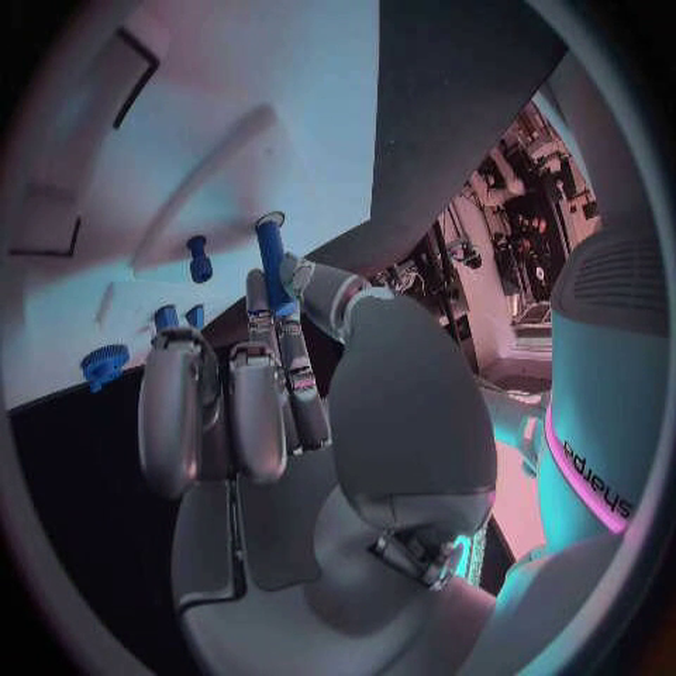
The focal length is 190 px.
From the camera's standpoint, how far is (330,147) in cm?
8.8

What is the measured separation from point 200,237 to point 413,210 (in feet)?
0.886

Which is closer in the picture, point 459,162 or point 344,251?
point 459,162

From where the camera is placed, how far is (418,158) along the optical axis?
131 mm

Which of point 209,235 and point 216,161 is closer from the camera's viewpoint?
point 216,161

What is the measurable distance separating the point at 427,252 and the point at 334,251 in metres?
0.415

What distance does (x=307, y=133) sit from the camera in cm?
7.3

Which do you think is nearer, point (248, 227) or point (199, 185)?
point (199, 185)

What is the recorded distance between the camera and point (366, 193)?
15.3 centimetres

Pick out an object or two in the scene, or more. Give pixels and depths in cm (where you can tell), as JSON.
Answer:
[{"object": "board", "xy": [254, 86]}, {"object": "blue peg", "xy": [272, 261], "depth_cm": 11.8}]

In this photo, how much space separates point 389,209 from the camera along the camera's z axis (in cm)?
21.1

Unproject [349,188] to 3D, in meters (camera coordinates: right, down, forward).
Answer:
(0.013, -0.096, 0.134)

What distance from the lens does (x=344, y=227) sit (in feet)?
0.649

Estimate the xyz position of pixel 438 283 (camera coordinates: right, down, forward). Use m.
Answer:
(0.341, -0.139, 0.553)

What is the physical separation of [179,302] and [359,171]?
0.176 meters

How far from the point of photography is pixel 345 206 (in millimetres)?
158

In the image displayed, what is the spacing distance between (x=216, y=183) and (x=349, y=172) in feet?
0.295

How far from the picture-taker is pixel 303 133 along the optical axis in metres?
0.072
